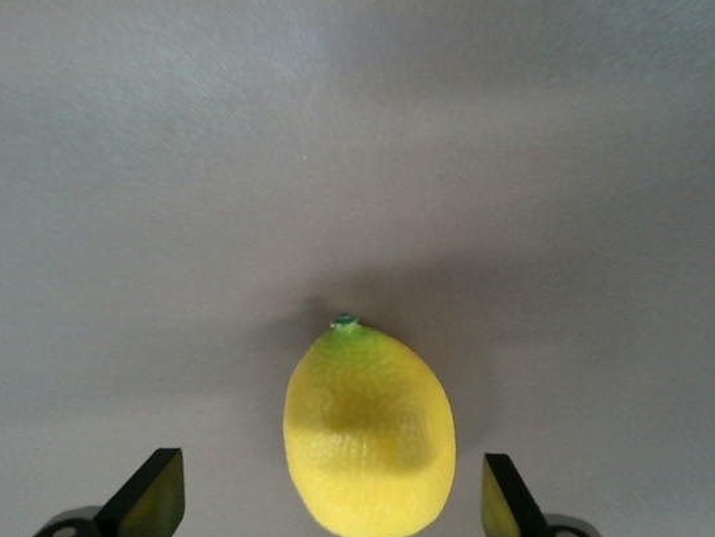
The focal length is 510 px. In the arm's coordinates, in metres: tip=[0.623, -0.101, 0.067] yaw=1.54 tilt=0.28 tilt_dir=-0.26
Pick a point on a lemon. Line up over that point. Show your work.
Lemon: at (368, 425)
Going straight down, the gripper lands at: (336, 463)
Offset right in the picture ≈ 0.012 m
Offset up in the picture ≈ 0.012 m
Picture right, in the arm's axes = (cos(yaw), sin(yaw)) = (cos(1.54), sin(1.54)) = (0.031, 1.000)
Picture up, in the arm's axes = (-sin(yaw), cos(yaw)) = (-1.000, 0.031)
Move = offset right · picture right + offset up · picture up = 0.012 · (0.031, 1.000) + 0.012 · (-1.000, 0.031) = (-0.012, 0.012) m
New position = tip + move = (0.623, -0.101) + (-0.012, 0.012) = (0.611, -0.089) m
Length of the move = √((-0.012)² + 0.012²) = 0.017 m
Lined up already (within 0.02 m)? 0.017 < 0.02, so yes
